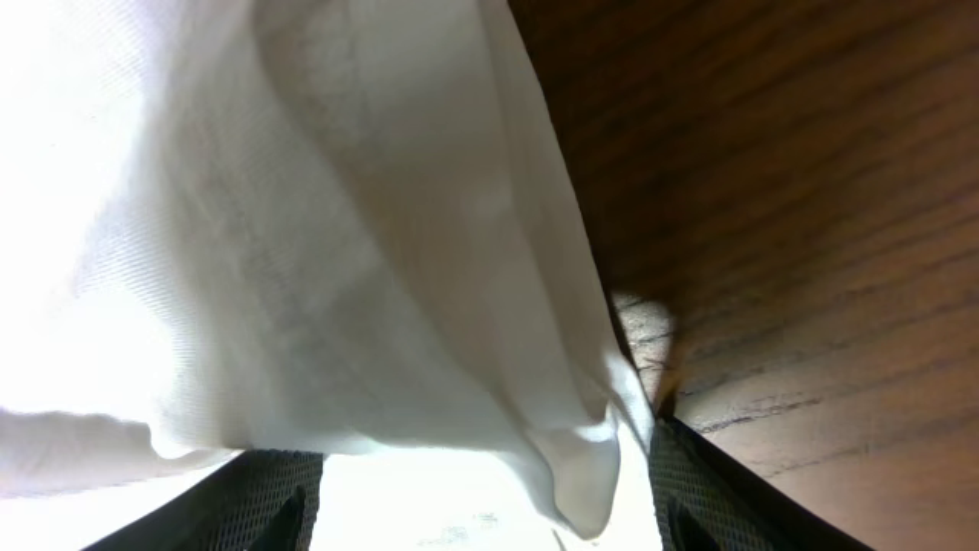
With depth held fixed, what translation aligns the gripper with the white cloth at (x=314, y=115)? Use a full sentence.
23 mm to the left and 63 mm up should do it.
